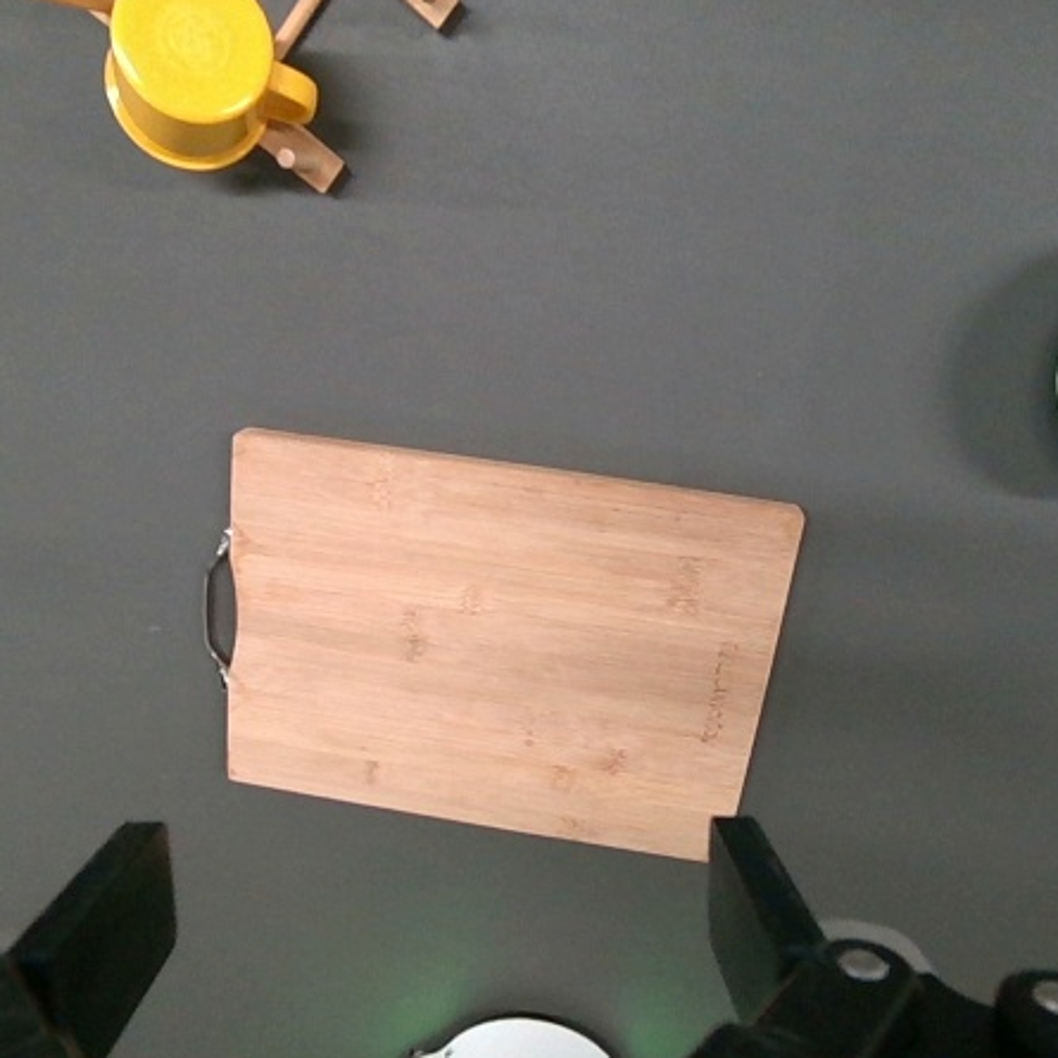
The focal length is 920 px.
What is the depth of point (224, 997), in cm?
68.3
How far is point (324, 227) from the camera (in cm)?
50.9
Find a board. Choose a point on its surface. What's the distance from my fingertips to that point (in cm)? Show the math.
Where the fingertips would meet: pixel (443, 879), depth ~ 16.4 cm
Board: pixel (502, 645), depth ~ 55.9 cm
Forward = object depth - fingertip depth = 55.9 - 16.4 = 39.5 cm
Right of the fingertips ~ 1.1 cm
Down from the fingertips ~ 0.7 cm
Total distance = sqrt(forward**2 + right**2 + down**2) = sqrt(39.5**2 + 1.1**2 + 0.7**2) = 39.5 cm
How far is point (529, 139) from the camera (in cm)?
48.4
